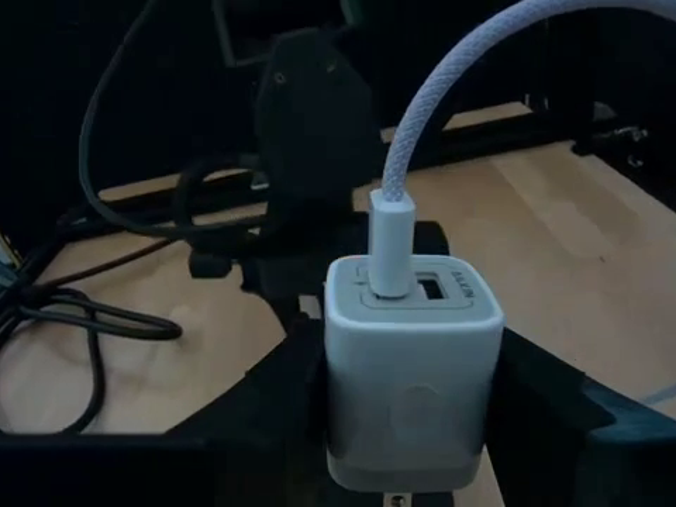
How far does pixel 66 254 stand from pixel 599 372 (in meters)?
0.615

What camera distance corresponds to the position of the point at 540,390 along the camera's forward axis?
6.8 cm

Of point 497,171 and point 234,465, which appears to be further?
point 497,171

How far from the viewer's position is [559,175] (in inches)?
20.77

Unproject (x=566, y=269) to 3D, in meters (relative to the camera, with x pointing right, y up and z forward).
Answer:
(0.201, -0.014, 0.393)

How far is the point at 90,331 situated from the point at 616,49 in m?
0.670

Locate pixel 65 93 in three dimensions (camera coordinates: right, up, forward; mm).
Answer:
(-626, 368, 1062)

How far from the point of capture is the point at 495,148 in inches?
23.86

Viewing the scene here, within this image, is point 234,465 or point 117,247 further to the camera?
point 117,247

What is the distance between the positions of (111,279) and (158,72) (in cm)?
66.7

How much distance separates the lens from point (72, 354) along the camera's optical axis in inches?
17.00

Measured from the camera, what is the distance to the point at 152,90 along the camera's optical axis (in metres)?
1.042

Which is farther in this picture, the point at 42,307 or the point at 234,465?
the point at 42,307

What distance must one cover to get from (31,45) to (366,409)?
1.243 meters

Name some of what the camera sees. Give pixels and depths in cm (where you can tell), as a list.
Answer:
- charger block (409, 358): 7.8 cm
- thin white braided USB cable (617, 3)

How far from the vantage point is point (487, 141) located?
2.002 feet

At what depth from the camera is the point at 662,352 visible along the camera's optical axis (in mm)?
306

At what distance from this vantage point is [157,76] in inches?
40.29
